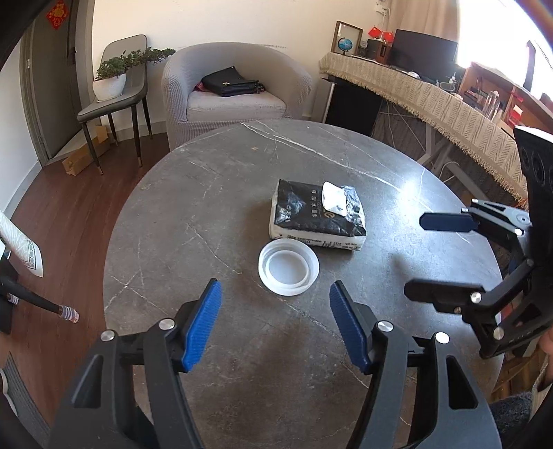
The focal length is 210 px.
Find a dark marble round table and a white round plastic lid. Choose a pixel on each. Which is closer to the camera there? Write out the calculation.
Dark marble round table: pixel (214, 193), depth ≈ 19.0 cm
White round plastic lid: pixel (289, 267), depth ≈ 14.6 cm
Depths: 14.6 < 19.0
Closer to the camera: white round plastic lid
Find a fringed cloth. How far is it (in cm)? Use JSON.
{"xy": [432, 100], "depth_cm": 59.5}
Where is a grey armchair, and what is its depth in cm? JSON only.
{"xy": [237, 106], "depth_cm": 85.3}
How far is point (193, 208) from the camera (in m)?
0.175
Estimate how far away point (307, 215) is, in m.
0.155
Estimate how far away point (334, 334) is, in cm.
12.0
